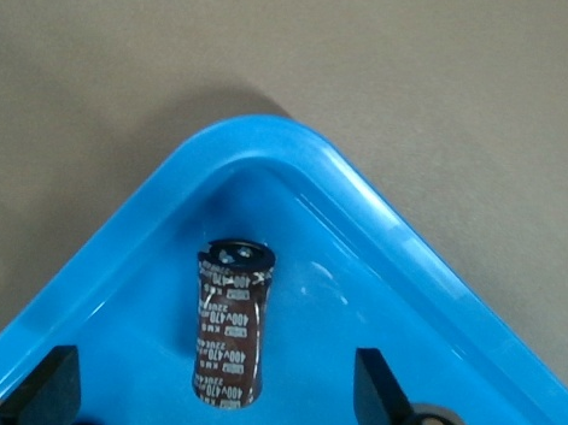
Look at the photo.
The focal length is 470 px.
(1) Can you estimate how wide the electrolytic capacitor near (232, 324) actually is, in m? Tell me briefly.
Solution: 0.024 m, roughly.
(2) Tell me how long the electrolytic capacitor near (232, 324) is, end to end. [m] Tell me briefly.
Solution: 0.065 m end to end.
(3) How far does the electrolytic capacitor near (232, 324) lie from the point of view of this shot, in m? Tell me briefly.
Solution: Estimated at 0.171 m.
